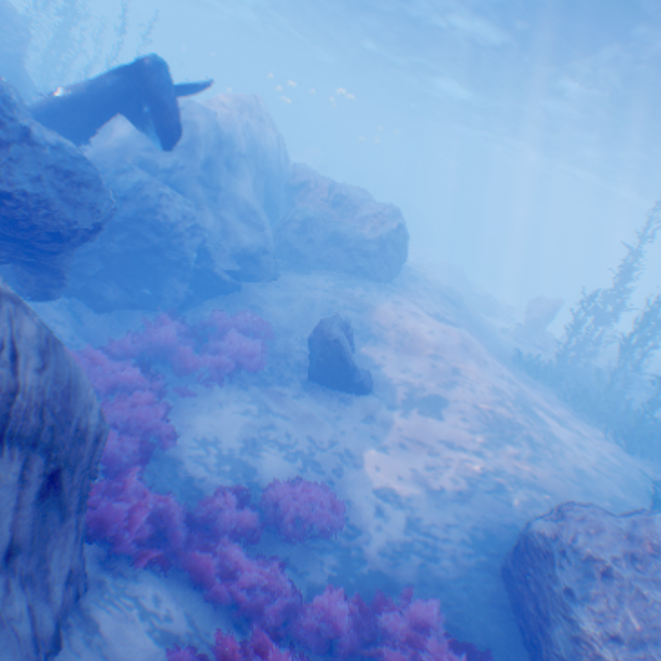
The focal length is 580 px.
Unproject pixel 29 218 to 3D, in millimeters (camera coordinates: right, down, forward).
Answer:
(-4901, -1861, 9194)

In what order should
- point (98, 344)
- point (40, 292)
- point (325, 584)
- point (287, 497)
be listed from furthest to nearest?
point (98, 344) → point (40, 292) → point (287, 497) → point (325, 584)

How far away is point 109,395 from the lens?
1169cm

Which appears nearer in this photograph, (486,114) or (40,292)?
(40,292)

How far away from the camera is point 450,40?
2854 cm

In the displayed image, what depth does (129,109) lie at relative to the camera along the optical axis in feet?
39.5

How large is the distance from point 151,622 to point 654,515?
7.28 m

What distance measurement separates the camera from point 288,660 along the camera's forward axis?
681 cm

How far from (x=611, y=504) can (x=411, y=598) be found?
533cm

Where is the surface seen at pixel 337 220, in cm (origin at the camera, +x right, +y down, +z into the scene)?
(25, -427, 2156)

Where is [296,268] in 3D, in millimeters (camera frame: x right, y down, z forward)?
(-1192, -2189, 19584)

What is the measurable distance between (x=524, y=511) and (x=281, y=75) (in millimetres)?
62760

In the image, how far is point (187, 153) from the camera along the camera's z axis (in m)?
17.0

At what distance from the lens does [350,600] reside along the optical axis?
8.83m

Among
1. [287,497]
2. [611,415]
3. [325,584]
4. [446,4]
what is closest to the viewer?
[325,584]

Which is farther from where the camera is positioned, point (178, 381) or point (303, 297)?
point (303, 297)

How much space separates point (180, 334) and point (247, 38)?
152 ft

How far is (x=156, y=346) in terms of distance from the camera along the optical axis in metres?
13.5

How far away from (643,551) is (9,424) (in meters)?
8.35

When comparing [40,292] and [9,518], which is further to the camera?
[40,292]

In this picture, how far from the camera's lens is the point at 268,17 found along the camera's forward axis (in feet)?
131

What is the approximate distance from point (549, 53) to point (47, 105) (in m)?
21.4

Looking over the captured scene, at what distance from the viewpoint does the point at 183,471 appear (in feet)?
34.9
